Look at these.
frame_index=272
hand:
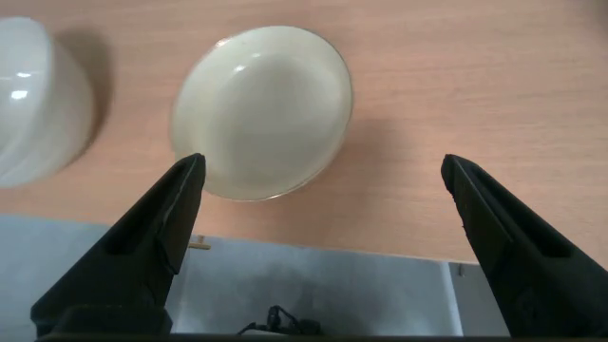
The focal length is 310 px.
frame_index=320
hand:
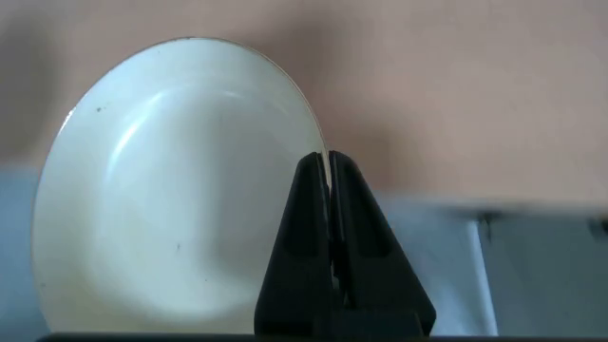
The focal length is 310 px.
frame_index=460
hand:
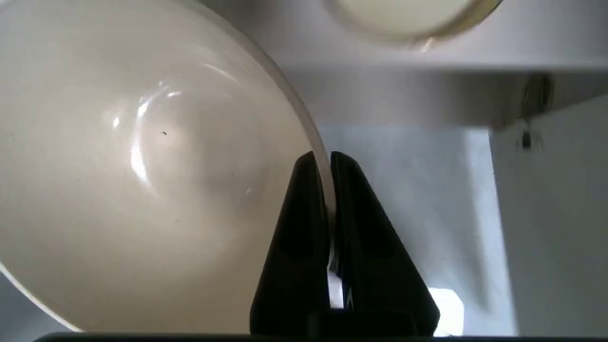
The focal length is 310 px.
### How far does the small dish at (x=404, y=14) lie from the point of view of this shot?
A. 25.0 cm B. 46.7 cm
A. 25.0 cm

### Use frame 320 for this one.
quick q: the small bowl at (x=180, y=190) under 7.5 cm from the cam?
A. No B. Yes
A. No

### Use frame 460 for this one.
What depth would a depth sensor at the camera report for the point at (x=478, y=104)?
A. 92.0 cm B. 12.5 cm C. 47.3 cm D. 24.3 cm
C. 47.3 cm

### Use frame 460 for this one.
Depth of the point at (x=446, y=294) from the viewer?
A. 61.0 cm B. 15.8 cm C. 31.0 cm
A. 61.0 cm

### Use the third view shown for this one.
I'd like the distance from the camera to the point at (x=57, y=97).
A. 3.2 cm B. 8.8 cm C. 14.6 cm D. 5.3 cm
C. 14.6 cm

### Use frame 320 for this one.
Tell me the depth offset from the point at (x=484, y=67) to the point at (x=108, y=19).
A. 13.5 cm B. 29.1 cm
A. 13.5 cm

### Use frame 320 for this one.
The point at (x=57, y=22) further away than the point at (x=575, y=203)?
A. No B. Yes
B. Yes

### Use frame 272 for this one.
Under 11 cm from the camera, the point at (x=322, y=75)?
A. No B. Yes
A. No

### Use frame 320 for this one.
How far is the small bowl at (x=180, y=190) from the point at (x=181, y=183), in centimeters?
0.4 cm.

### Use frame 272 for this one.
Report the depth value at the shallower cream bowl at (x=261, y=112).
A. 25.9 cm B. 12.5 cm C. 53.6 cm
A. 25.9 cm

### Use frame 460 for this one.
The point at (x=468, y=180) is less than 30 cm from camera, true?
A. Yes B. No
B. No

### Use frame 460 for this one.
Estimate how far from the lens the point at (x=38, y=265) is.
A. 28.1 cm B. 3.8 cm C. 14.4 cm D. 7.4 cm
C. 14.4 cm

